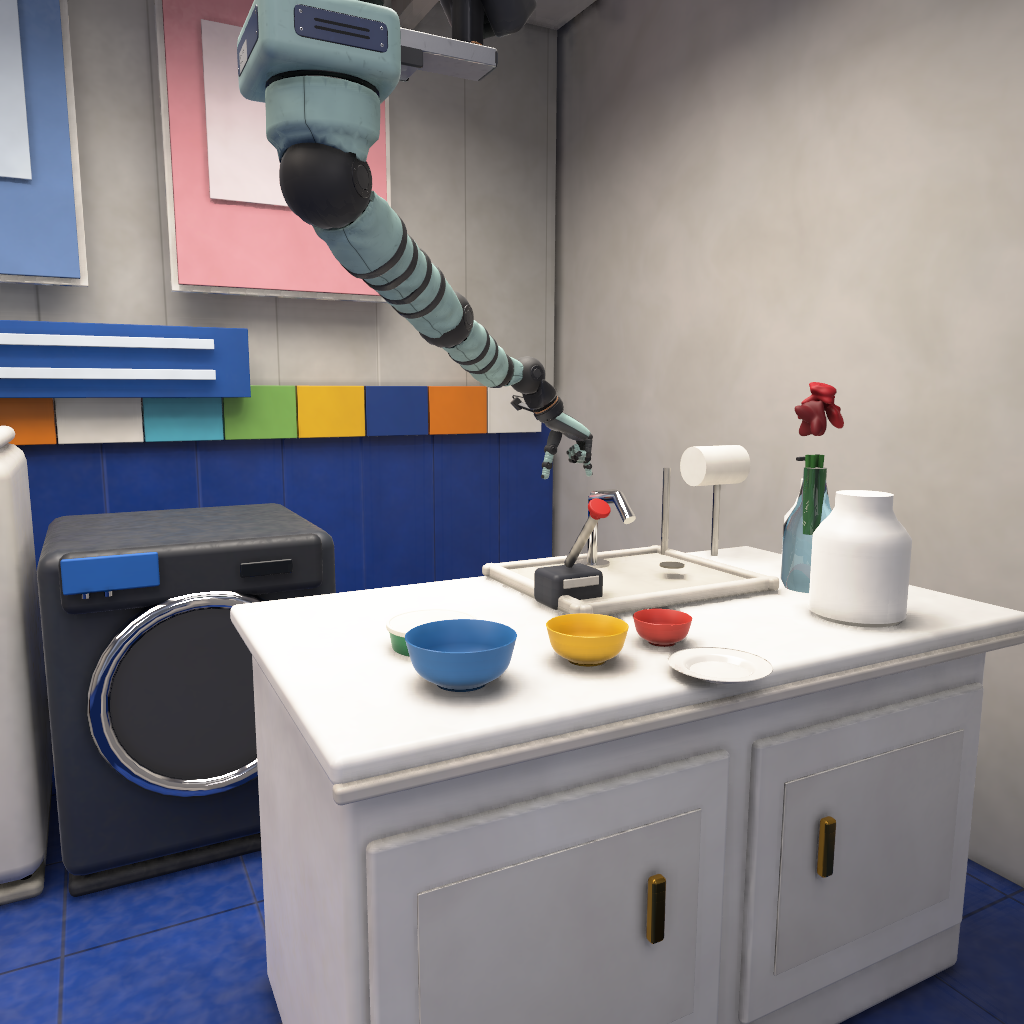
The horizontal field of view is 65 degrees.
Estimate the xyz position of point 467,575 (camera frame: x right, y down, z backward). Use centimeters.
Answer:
(-22.7, 32.4, -411.2)

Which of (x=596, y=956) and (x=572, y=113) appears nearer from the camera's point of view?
(x=596, y=956)

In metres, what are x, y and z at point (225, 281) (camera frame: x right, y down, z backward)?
(-1.148, -0.923, -3.230)

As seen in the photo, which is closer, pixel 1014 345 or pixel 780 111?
pixel 1014 345

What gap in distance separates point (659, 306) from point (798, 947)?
2.520m

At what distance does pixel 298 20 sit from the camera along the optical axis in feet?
2.978

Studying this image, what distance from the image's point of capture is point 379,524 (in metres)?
3.857

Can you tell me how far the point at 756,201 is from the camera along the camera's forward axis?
2.894 m

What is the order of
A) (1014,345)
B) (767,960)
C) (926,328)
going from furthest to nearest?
1. (926,328)
2. (1014,345)
3. (767,960)

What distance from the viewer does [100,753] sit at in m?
2.084

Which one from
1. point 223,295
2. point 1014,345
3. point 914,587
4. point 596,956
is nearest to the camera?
point 596,956

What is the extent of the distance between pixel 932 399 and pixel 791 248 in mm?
763

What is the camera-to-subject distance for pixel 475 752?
1.127 metres

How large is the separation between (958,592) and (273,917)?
6.520ft

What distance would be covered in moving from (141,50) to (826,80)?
100.44 inches

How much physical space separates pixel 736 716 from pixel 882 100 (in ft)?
6.571

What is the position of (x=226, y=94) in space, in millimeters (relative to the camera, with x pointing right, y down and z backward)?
(-1107, -1618, -3125)

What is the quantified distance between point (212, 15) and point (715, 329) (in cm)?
227.1

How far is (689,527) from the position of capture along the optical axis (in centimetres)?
334.3

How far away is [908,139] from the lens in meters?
2.354

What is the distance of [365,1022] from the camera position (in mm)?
1183

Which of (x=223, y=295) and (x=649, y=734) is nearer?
(x=649, y=734)

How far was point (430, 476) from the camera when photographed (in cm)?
394.5
